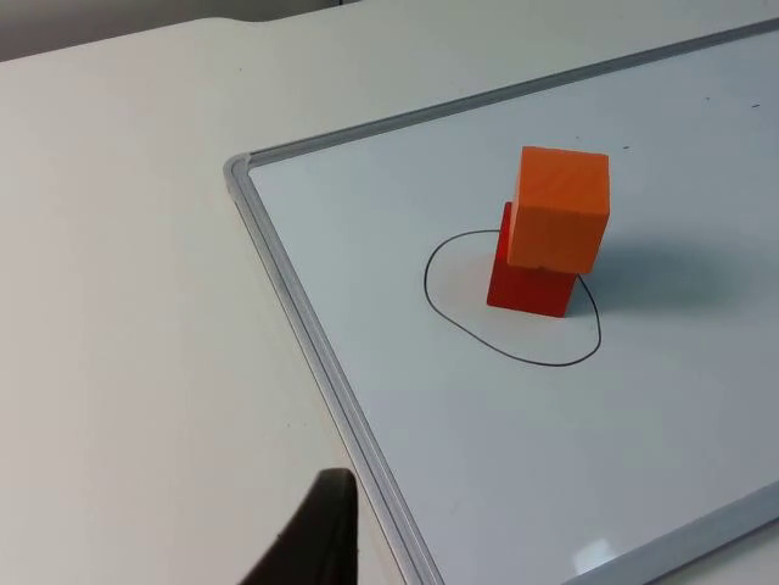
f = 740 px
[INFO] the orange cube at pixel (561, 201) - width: 0.051 m
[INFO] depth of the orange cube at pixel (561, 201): 0.411 m
